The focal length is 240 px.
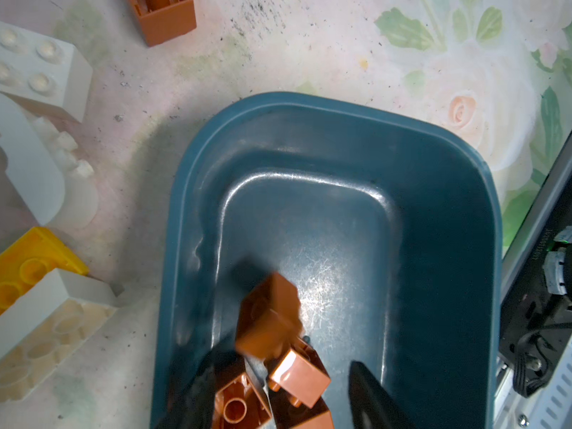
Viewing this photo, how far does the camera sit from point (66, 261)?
0.127 m

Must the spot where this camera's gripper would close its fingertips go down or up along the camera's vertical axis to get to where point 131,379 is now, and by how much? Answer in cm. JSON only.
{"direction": "down", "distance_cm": 3.5}

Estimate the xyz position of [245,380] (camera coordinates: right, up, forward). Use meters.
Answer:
(-0.022, -0.086, 0.128)

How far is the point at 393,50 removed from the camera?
0.652 feet

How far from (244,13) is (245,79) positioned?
0.041 m

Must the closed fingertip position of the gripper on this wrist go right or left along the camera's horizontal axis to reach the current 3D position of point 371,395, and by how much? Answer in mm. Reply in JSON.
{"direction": "right", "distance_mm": 28}

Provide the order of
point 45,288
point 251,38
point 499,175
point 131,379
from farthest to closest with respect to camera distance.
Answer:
point 499,175
point 251,38
point 131,379
point 45,288

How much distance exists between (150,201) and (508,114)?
305 millimetres

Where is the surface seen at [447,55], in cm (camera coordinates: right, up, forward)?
(13.4, 12.2, 21.2)

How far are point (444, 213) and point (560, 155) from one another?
0.199m

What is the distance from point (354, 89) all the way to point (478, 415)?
20.1cm

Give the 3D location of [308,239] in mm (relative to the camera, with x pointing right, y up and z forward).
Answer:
(15, -17, 166)

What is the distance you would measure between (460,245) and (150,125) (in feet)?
0.650

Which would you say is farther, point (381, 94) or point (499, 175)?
point (499, 175)

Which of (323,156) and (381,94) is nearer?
(323,156)

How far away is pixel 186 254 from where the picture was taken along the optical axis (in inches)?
3.99

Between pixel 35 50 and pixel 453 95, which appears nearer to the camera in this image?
pixel 35 50

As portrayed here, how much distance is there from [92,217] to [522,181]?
1.124ft

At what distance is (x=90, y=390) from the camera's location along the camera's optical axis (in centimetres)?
13.2

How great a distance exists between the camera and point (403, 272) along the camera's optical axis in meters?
0.176

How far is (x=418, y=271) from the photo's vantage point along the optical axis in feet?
0.548

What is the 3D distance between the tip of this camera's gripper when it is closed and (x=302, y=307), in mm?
73

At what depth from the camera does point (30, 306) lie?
110mm

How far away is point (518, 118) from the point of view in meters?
0.231

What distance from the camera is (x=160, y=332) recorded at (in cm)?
8.9

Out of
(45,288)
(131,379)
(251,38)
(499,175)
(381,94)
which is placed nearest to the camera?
(45,288)

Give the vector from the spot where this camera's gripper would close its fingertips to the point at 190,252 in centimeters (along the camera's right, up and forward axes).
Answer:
(-4.0, 4.1, 1.6)
